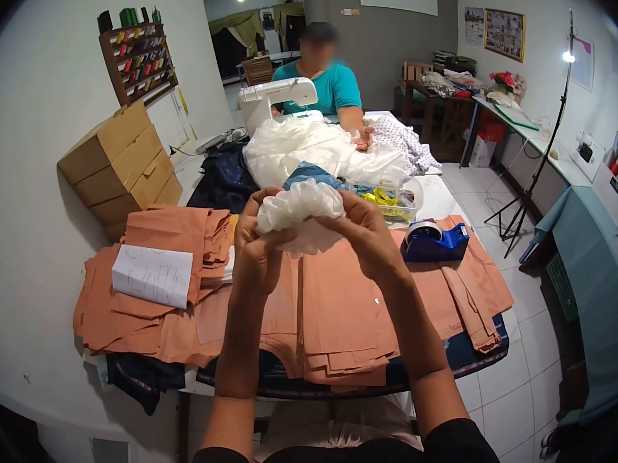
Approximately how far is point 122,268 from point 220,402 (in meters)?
0.388

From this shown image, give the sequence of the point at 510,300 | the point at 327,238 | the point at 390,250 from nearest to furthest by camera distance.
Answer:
the point at 390,250, the point at 327,238, the point at 510,300

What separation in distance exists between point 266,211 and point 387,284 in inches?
6.55

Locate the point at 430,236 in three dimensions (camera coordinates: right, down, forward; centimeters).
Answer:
(27.7, 1.0, 49.0)

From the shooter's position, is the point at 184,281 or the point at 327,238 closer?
the point at 327,238

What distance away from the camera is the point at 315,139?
0.710m

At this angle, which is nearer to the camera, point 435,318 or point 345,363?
point 345,363

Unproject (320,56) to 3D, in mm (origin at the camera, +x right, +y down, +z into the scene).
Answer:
(54, -829, 895)

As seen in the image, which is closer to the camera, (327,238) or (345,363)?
(327,238)

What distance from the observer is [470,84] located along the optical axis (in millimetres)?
1377

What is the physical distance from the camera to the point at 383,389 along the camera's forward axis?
362mm

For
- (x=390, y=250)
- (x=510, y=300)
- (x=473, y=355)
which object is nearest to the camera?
(x=390, y=250)

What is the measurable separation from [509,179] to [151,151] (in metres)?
2.392

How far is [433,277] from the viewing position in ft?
1.627

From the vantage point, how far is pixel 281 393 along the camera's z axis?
1.229 feet

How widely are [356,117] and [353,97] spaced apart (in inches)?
5.97

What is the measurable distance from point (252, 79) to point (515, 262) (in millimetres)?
3846

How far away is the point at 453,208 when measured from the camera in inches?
24.91

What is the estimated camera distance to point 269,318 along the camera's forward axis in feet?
1.557

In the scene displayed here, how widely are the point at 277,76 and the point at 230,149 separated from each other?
1.763 ft

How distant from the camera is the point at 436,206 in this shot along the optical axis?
2.098 feet

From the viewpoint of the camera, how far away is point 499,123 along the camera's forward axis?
1.418 meters

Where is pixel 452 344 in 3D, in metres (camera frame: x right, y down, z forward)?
(0.293, 0.232, 0.379)
